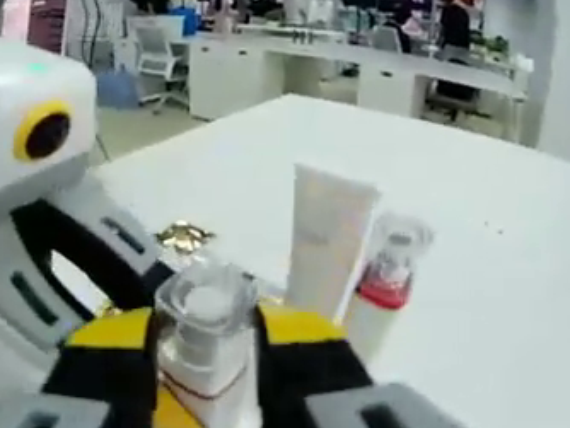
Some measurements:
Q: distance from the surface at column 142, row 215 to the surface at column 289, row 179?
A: 10.5 in
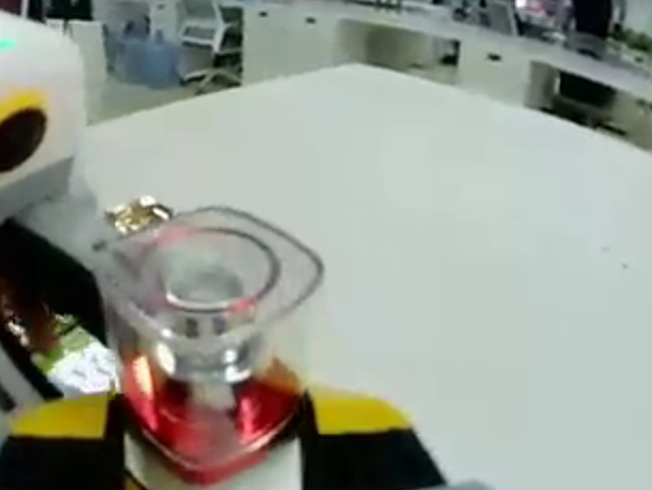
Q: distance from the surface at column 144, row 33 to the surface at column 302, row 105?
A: 135.5 in
